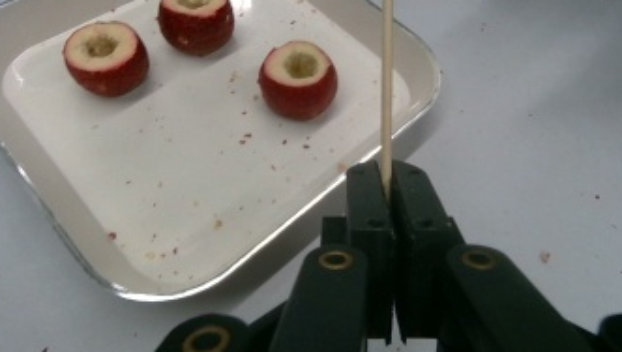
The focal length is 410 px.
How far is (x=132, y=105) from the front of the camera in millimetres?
170

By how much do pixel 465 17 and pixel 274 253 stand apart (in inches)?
6.28

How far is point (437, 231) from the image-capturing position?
2.81 inches

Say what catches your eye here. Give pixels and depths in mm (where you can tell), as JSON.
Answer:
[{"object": "white tray", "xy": [55, 220], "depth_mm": 129}, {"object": "thin wooden skewer", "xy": [388, 60]}]

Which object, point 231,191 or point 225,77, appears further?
point 225,77

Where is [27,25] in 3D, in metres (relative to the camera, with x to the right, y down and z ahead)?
(-0.120, -0.064, 0.179)

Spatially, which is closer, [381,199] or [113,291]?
[381,199]

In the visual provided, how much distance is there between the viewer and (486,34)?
20.3 centimetres

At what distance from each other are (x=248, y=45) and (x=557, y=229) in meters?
0.153

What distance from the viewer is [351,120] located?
17.0 cm

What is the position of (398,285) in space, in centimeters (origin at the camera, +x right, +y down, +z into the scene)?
(1.7, 2.2, 8.0)

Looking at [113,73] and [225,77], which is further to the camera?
[225,77]

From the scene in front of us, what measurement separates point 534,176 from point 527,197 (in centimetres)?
1.1

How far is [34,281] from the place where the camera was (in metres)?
0.139

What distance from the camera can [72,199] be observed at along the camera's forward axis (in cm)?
14.8

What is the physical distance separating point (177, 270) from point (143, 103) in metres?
0.072

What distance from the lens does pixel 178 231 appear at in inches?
5.71

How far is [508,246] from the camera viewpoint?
148 mm
